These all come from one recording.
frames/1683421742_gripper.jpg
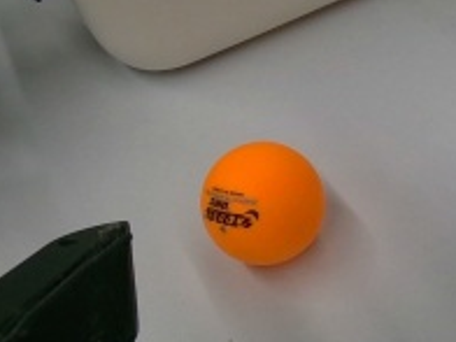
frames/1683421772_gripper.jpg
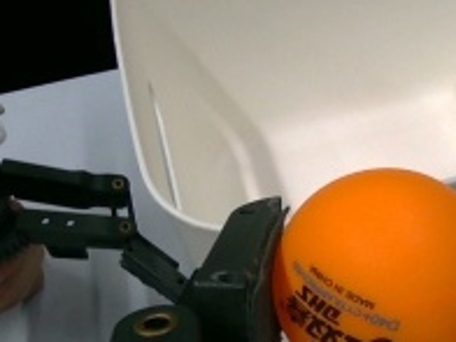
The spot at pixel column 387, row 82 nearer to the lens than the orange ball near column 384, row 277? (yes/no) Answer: no
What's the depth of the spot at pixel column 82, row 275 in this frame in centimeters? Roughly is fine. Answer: 33
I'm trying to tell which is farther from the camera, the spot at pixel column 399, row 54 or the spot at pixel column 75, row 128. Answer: spot at pixel column 75, row 128
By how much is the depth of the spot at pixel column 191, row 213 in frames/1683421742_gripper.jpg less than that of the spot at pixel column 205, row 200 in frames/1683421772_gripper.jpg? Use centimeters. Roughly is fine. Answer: 10
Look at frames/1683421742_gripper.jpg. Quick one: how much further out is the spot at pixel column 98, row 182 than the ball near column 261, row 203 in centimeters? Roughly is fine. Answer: 7
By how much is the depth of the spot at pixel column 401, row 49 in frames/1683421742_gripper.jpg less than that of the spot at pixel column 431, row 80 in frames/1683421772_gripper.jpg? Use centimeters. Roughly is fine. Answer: 12
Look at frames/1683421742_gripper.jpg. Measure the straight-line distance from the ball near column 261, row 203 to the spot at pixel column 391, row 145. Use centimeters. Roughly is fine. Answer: 8
